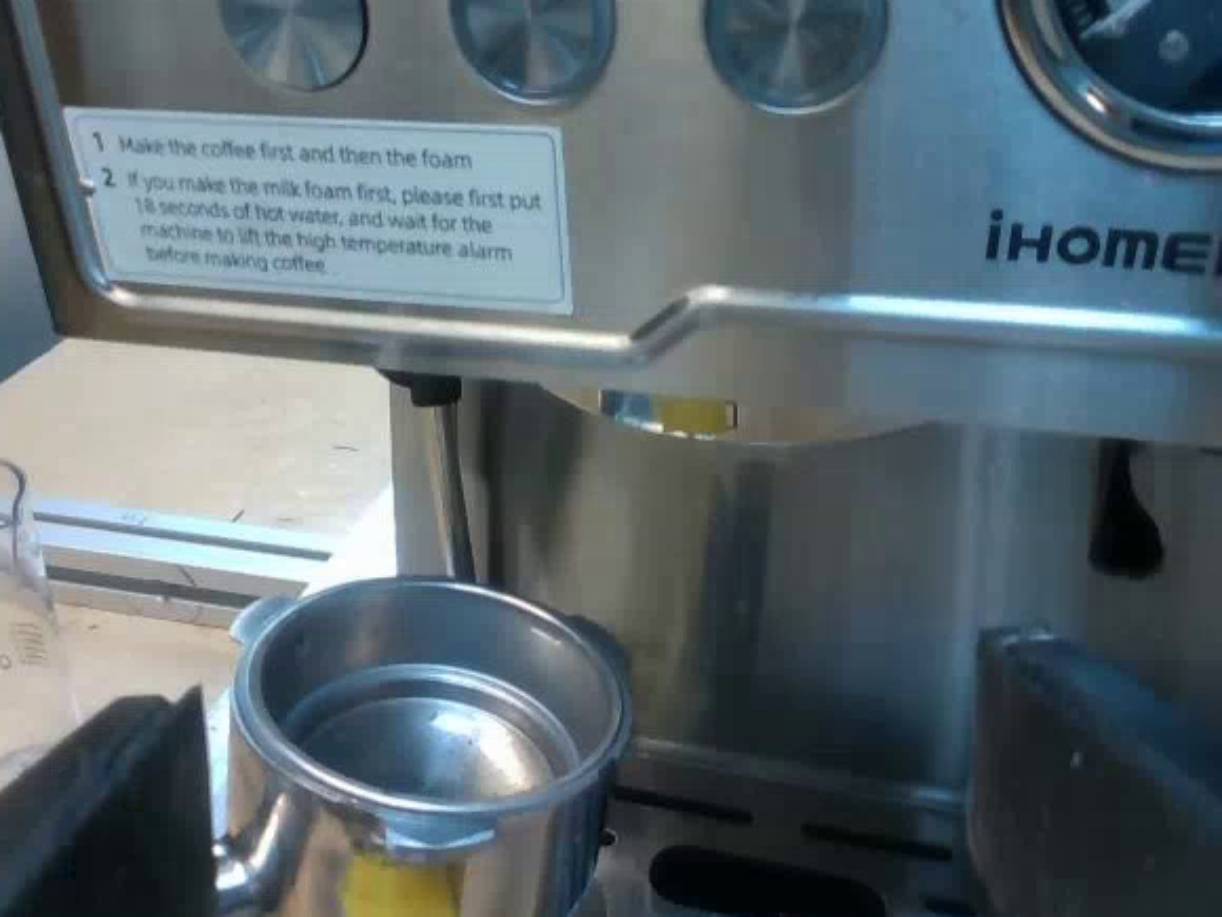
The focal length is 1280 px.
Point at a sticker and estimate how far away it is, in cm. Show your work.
Pixel: (317, 205)
Opposite edges: (314, 299), (321, 119)
Size in pixels = √((321 - 314)² + (299 - 119)²) = 180 px
True size ≈ 2.5 cm
Depth = focal length × true size / size in pixels = 1280 × 2.5 / 180 = 17.8 cm
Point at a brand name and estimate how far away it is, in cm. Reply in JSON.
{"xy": [1107, 247], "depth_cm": 14.6}
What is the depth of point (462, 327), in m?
0.174
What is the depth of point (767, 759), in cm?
34.3
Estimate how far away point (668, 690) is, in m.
0.342
